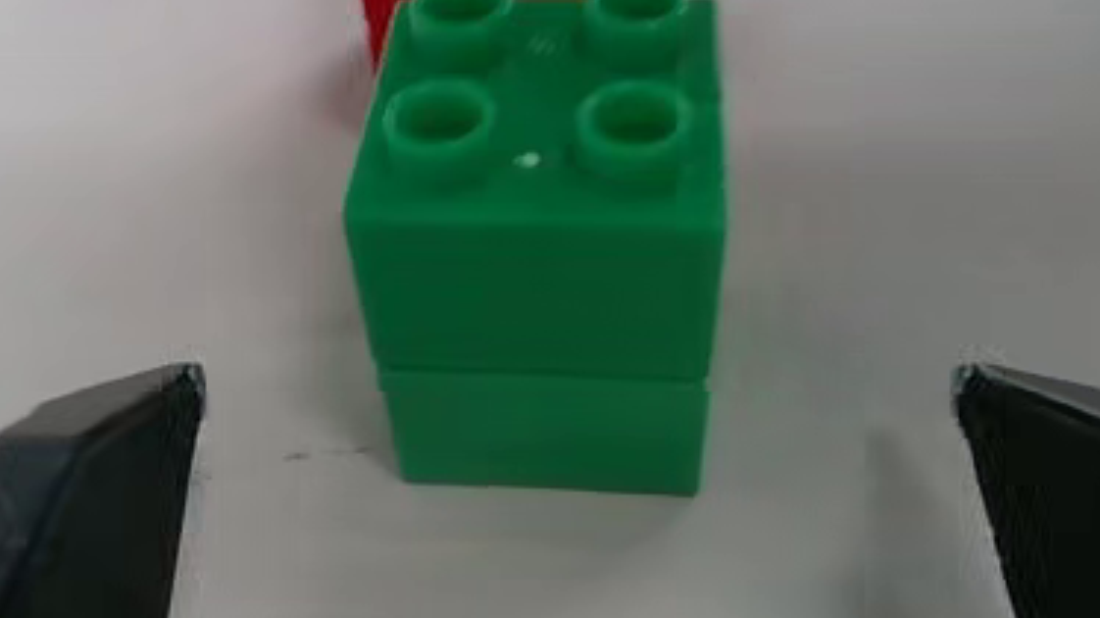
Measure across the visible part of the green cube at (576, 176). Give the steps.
Physical span ≈ 2.9 cm
Edges: (354, 176), (722, 176)
Span in pixels = 722 - 354 = 368 px
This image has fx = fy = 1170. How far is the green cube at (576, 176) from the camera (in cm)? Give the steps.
Distance = focal length * physical span / span in pixels = 1170 * 2.9 / 368 = 9.2 cm
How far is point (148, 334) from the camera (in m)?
0.131
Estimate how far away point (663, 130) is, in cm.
9.2
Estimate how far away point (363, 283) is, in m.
0.096
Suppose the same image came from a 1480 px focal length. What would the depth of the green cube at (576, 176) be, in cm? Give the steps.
Distance = focal length * physical span / span in pixels = 1480 * 2.9 / 368 = 11.7 cm
